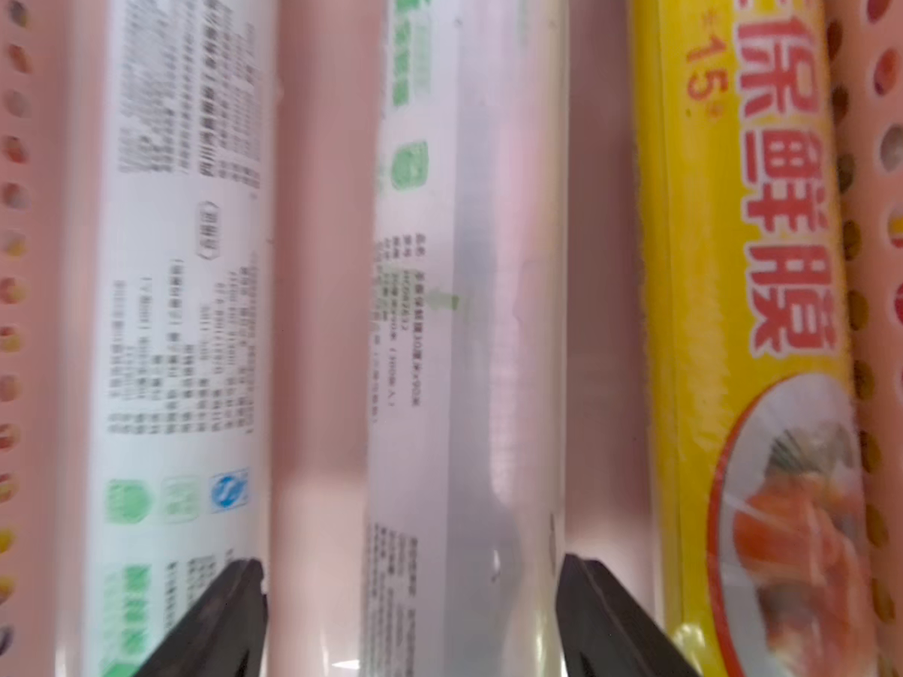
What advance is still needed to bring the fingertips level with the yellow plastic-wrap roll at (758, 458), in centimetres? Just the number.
1.6

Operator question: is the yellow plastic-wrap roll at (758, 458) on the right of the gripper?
yes

